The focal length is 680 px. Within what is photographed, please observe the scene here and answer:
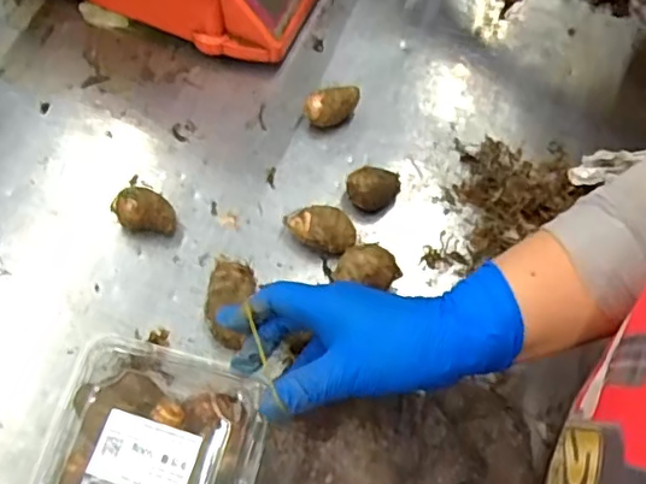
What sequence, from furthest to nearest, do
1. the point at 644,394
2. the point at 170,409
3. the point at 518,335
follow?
the point at 170,409
the point at 518,335
the point at 644,394

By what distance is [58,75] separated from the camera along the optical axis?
23.98 inches

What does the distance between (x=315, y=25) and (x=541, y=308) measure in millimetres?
374

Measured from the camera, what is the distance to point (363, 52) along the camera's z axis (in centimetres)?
62.7

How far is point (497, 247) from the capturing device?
21.74 inches

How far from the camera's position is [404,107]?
0.610 m

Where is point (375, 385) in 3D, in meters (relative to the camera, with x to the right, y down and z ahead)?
(0.029, 0.081, 0.384)

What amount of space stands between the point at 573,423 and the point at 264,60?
0.411m

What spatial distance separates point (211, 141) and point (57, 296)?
0.594 feet

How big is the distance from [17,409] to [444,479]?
12.05 inches

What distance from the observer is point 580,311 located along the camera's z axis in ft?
1.249

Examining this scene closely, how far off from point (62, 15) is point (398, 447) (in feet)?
1.611

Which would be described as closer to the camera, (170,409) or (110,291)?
(170,409)

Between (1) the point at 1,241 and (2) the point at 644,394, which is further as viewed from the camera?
(1) the point at 1,241

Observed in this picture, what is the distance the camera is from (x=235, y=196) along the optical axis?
570 millimetres

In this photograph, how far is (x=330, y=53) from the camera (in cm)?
62.3

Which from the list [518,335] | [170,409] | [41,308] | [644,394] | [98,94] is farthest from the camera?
[98,94]

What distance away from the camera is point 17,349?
0.510 m

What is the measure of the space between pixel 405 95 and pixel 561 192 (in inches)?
6.27

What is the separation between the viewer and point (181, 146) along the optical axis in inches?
23.13

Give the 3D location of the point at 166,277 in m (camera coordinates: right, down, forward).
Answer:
(-0.124, 0.028, 0.539)

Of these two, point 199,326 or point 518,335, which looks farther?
point 199,326

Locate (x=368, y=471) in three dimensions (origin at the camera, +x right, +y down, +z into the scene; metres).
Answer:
(0.031, 0.156, 0.465)
